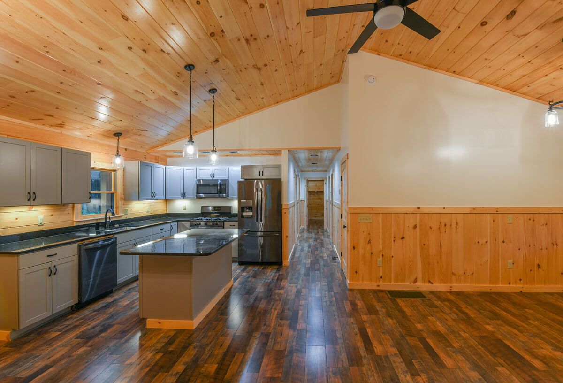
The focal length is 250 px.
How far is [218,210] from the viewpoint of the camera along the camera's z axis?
5.89 m

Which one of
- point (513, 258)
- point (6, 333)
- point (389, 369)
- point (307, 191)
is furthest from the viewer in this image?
point (307, 191)

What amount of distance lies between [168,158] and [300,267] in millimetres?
4019

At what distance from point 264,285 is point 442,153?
3.36m

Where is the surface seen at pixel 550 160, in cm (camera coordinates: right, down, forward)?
(388, -44, 359)

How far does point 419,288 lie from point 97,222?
5.19m

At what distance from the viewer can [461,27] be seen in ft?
9.01

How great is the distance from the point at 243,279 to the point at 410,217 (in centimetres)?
283

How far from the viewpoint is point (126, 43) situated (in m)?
2.32

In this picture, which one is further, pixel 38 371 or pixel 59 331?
pixel 59 331

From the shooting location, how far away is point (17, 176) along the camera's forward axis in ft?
9.00

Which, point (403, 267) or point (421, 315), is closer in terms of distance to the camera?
point (421, 315)

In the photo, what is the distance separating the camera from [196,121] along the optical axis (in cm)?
455

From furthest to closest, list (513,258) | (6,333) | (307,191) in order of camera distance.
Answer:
(307,191)
(513,258)
(6,333)

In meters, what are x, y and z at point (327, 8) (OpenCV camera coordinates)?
(0.33, -1.32, 1.80)

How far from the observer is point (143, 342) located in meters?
2.41

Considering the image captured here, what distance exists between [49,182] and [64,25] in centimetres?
199

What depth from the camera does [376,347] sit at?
7.61 feet

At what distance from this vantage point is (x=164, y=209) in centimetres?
588

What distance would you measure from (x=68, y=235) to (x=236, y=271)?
2.59m

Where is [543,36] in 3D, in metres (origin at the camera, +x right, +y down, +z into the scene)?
(2.68, -1.59, 2.55)

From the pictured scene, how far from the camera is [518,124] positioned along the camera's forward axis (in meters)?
3.63

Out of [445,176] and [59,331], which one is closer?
[59,331]
